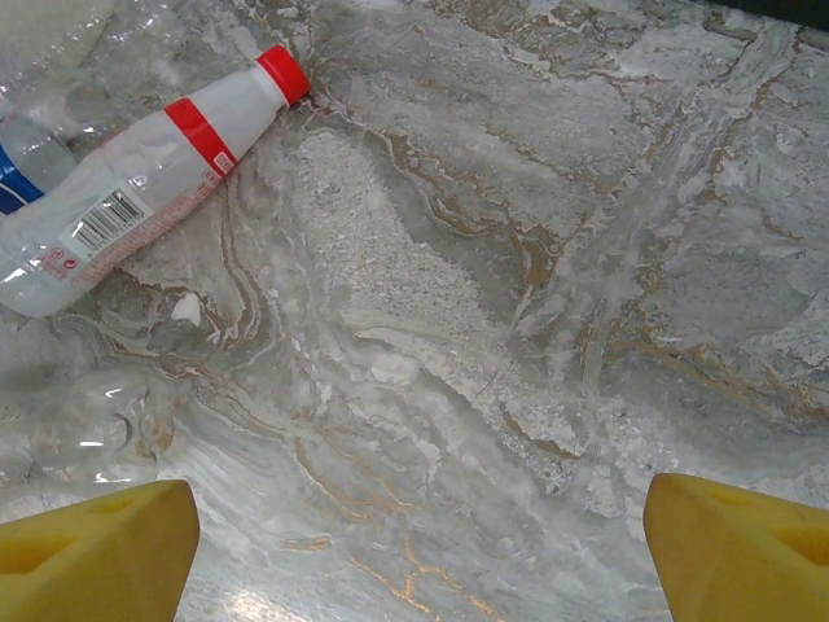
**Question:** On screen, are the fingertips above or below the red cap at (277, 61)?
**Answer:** below

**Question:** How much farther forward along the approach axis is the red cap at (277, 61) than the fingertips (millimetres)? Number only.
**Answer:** 246

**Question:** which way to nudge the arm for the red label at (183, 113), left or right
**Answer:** left

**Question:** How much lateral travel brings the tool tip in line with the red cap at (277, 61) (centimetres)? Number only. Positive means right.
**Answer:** -7.8

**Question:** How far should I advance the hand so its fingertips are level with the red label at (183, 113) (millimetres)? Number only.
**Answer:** 220

